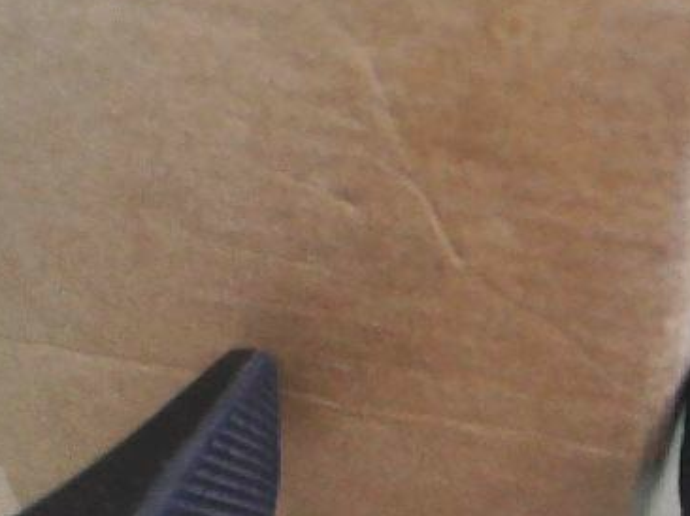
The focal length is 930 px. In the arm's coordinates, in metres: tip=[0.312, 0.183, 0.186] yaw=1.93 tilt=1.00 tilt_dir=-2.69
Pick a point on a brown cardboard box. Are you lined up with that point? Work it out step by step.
Brown cardboard box: pixel (468, 91)
Going straight down, the gripper lands at: (479, 419)
Error right in the picture: about 0.004 m
Error up in the picture: about 0.017 m
Picture right, in the arm's axes = (cos(yaw), sin(yaw)) = (cos(1.93), sin(1.93)) = (-0.352, 0.936)
Picture up, in the arm's axes = (-sin(yaw), cos(yaw)) = (-0.936, -0.352)
Move = error right * picture right + error up * picture up = 0.004 * (-0.352, 0.936) + 0.017 * (-0.936, -0.352) = (-0.017, -0.002) m
Goal = tip + move = (0.312, 0.183) + (-0.017, -0.002) = (0.295, 0.181) m
Distance to move = sqrt((-0.017)^2 + (-0.002)^2) = 0.017 m
Lined up (within 0.02 m)? 0.017 < 0.02, so yes
